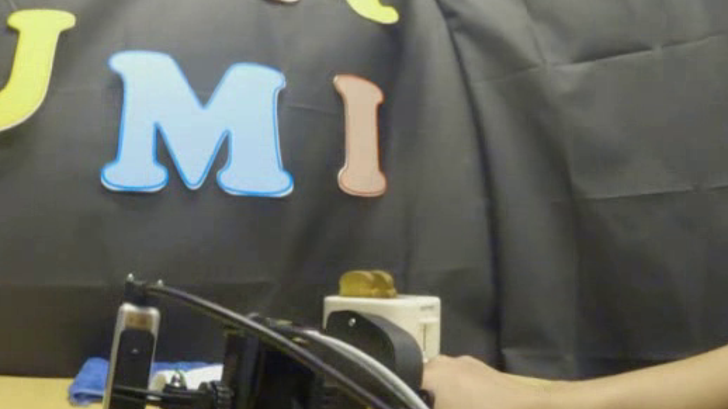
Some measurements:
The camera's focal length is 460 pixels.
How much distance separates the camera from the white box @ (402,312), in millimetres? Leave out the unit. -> 733
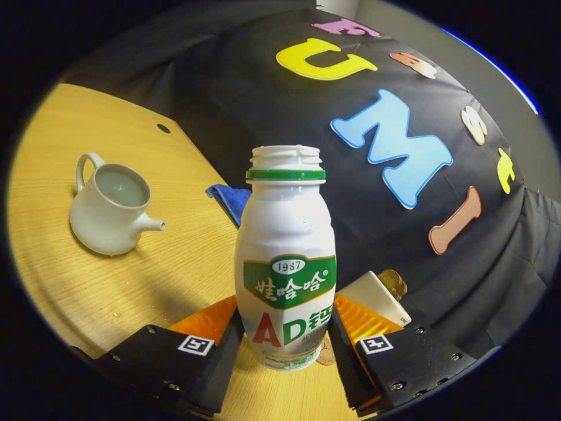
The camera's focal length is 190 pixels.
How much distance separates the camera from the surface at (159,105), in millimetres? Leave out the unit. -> 493
